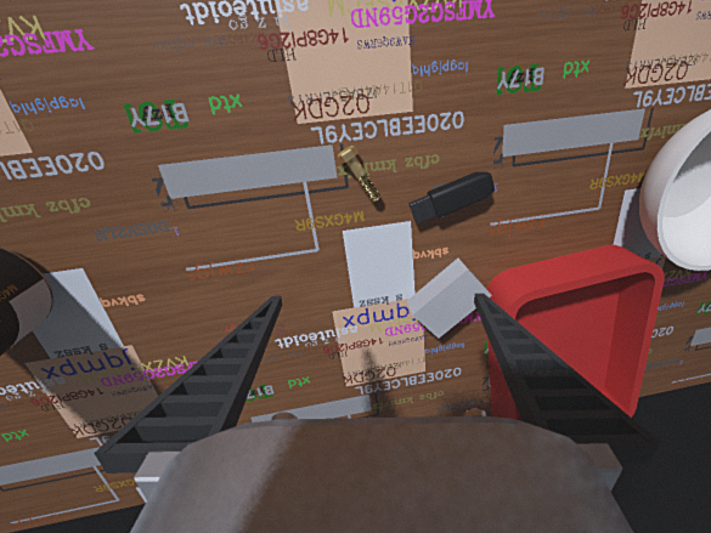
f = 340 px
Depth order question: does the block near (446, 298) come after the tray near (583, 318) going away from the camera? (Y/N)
N

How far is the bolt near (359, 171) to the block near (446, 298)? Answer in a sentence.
Going straight from the bolt near (359, 171) to the block near (446, 298) covers 4 inches.

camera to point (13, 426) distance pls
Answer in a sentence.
In camera coordinates, point (13, 426) has a depth of 9 inches.

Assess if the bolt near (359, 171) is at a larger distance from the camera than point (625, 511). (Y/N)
N

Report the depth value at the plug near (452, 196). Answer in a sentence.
The picture puts the plug near (452, 196) at a depth of 7 inches.

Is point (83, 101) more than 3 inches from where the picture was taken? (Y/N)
Y

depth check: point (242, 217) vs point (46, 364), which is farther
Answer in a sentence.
Of the pair point (242, 217) and point (46, 364), the one farther out is point (46, 364).

